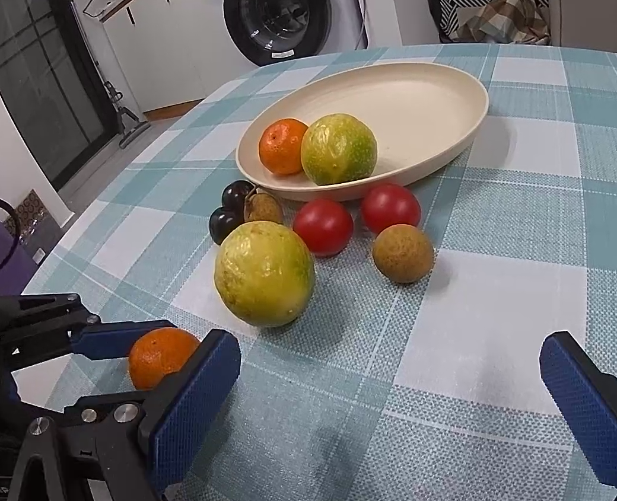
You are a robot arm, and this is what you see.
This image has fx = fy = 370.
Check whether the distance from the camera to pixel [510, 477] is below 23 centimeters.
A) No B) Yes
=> B) Yes
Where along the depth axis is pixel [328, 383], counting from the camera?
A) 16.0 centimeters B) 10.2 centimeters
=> A) 16.0 centimeters
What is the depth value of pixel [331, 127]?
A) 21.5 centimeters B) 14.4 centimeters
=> A) 21.5 centimeters
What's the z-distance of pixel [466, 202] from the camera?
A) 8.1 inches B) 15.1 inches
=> A) 8.1 inches
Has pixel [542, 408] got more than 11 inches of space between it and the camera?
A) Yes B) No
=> B) No
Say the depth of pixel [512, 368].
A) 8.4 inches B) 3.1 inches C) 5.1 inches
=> C) 5.1 inches
